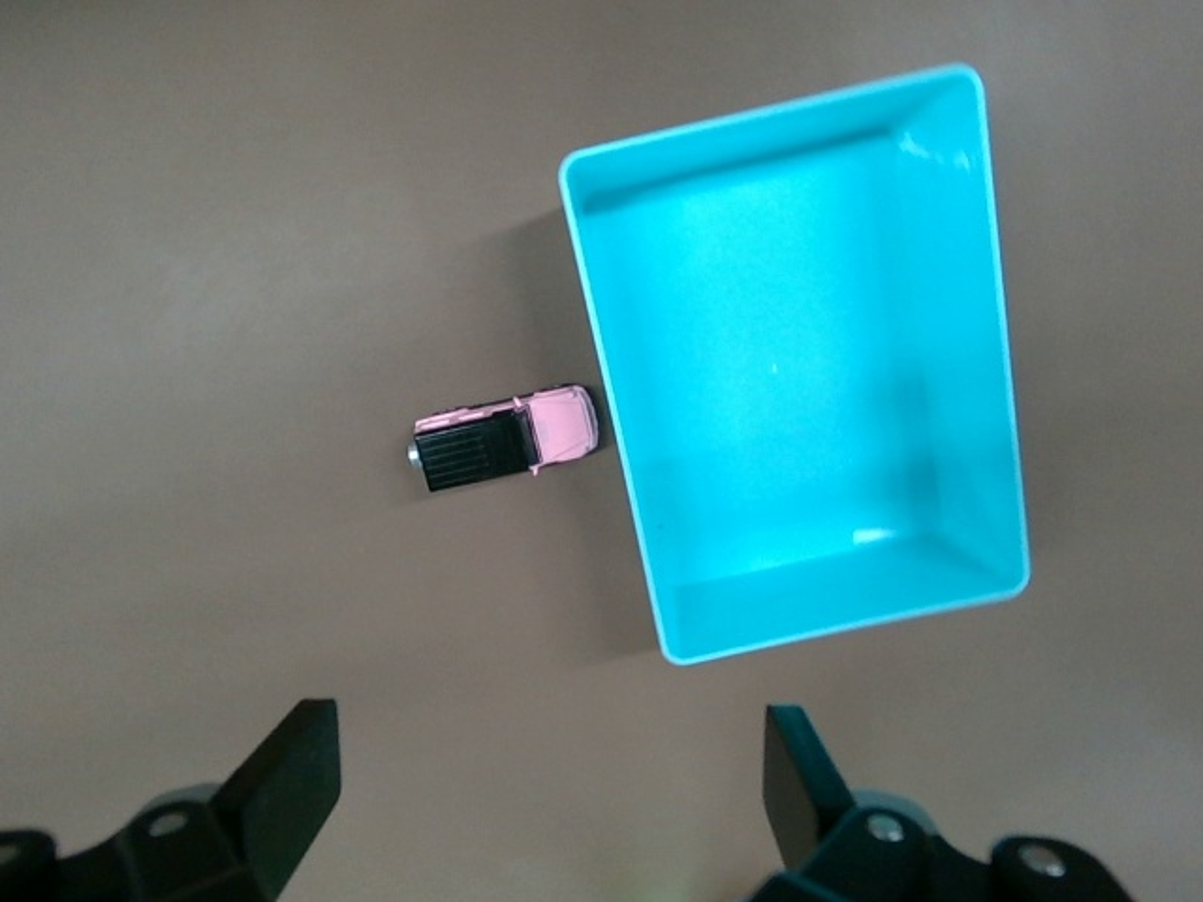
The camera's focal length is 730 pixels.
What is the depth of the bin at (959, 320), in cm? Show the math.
Physical span ≈ 25.5 cm
Edges: (611, 412), (1006, 326)
Apparent span = √((1006 − 611)² + (412 − 326)²) = 404 px
Distance from the camera = focal length × physical span / apparent span = 730 × 25.5 / 404 = 46.1 cm
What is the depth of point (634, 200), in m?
0.498
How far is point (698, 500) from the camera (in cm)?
54.2
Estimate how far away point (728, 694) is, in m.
0.570
